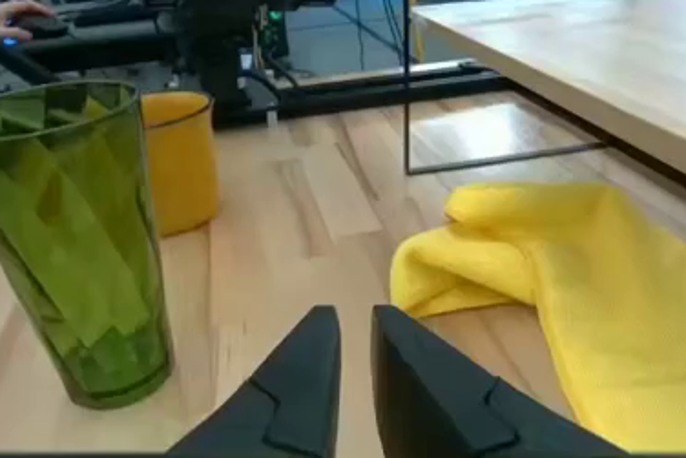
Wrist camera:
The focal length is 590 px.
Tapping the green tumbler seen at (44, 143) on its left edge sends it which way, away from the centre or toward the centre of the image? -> toward the centre
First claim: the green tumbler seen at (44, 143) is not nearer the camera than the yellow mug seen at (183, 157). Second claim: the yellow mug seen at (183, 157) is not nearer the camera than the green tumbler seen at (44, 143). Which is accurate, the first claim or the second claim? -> the second claim
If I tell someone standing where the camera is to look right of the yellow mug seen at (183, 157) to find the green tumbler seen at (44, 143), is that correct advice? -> no
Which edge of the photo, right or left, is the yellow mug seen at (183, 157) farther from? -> right
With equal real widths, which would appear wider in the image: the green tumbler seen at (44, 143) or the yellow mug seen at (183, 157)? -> the green tumbler
